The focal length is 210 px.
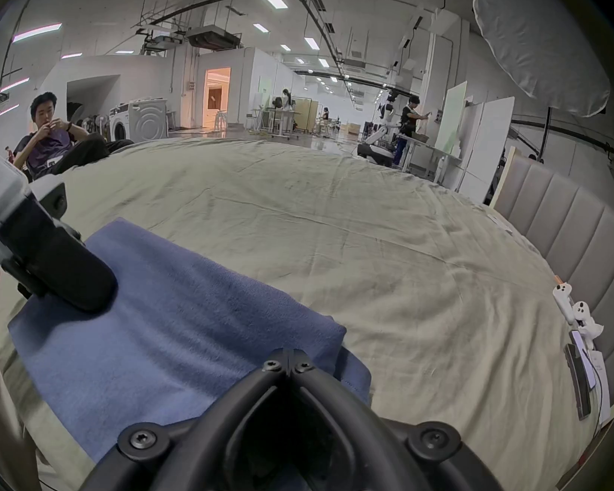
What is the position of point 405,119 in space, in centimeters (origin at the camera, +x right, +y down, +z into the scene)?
(189.5, -240.2, 333.9)

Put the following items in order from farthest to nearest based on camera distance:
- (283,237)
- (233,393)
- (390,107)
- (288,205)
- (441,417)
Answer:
(390,107), (288,205), (283,237), (441,417), (233,393)

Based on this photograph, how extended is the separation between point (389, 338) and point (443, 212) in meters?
0.497

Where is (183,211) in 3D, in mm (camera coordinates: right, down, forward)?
(-179, -53, 274)

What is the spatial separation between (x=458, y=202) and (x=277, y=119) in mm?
6130

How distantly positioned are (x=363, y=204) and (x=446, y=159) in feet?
13.610

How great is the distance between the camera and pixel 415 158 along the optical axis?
4.562 metres

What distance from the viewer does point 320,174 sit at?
0.545m

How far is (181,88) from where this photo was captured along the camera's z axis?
4.862 metres

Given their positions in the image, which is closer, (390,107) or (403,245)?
(403,245)

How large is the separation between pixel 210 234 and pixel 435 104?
6323mm

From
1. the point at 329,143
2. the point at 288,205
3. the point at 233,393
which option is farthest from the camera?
the point at 329,143

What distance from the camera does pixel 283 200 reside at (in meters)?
0.353

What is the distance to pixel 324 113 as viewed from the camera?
6.009m

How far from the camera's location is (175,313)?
12.7cm

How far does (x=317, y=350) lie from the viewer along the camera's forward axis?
0.126 metres

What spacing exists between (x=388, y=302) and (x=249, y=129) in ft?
22.838

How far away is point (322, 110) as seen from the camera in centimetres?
616.5

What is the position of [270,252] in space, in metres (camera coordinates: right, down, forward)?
(-0.040, 0.008, 0.229)

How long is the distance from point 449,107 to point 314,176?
178.38 inches

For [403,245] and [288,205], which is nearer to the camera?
[403,245]

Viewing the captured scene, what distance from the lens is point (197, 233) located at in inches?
9.22

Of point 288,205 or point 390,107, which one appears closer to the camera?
point 288,205
